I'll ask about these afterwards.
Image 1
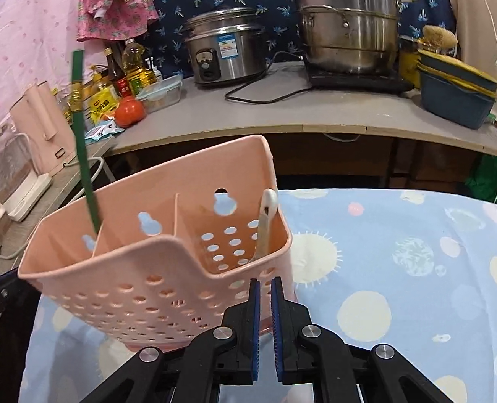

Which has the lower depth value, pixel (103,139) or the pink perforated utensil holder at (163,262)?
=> The pink perforated utensil holder at (163,262).
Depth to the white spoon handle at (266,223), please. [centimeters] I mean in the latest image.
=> 14.4 centimetres.
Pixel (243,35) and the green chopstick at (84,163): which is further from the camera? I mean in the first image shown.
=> Pixel (243,35).
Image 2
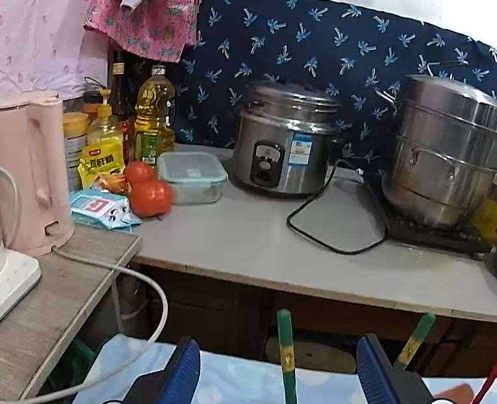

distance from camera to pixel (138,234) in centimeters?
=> 63.7 centimetres.
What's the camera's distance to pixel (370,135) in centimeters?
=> 104.9 centimetres.
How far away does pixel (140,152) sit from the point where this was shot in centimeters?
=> 87.1 centimetres.
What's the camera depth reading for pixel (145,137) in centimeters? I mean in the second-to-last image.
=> 51.4 centimetres.
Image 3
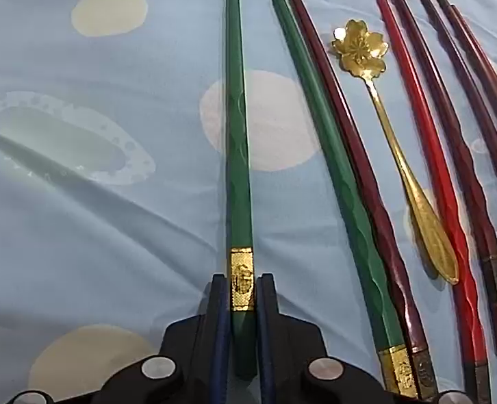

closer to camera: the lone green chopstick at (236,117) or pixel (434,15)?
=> The lone green chopstick at (236,117).
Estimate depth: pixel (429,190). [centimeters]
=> 15.7 centimetres.
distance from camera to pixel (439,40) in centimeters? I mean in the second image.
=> 85.1 centimetres.
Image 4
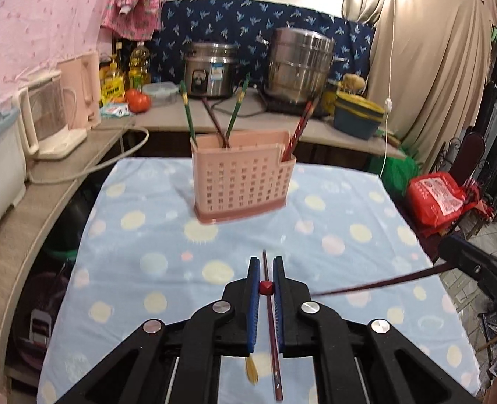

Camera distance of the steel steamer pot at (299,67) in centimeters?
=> 75.3 centimetres.
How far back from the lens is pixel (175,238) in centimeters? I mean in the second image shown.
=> 63.6 centimetres.
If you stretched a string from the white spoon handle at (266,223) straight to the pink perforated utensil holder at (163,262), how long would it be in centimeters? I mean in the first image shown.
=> 6.8 centimetres.
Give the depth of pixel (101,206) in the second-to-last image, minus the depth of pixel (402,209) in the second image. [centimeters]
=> -61.3 centimetres.
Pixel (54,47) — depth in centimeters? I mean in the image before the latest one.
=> 15.5 centimetres.
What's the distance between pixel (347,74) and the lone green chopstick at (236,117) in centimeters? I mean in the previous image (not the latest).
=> 5.8 centimetres.
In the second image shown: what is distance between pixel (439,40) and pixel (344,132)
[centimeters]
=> 43.2 centimetres.
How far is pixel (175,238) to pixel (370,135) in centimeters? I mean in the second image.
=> 71.9 centimetres.
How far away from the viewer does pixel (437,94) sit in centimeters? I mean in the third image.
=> 17.7 centimetres.
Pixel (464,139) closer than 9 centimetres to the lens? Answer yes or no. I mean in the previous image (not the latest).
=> No.
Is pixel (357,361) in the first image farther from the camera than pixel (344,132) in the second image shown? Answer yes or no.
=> No.
